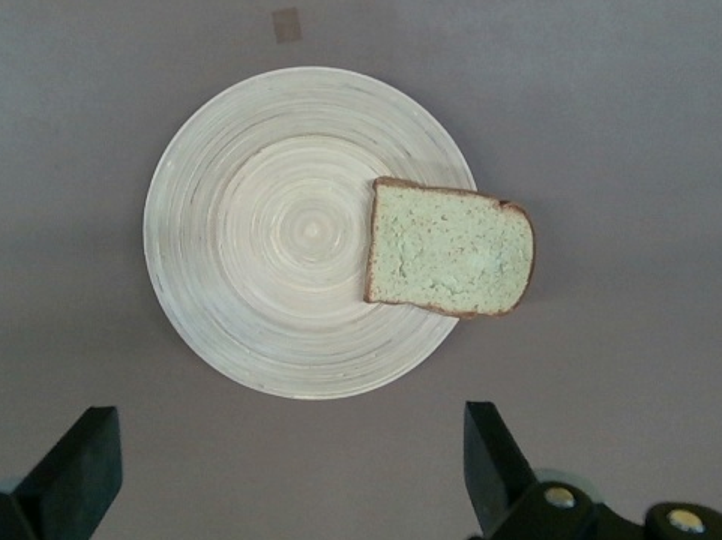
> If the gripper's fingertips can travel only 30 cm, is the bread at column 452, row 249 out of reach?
Yes
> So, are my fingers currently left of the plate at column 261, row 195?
No
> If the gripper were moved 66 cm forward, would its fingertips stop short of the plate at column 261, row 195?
No
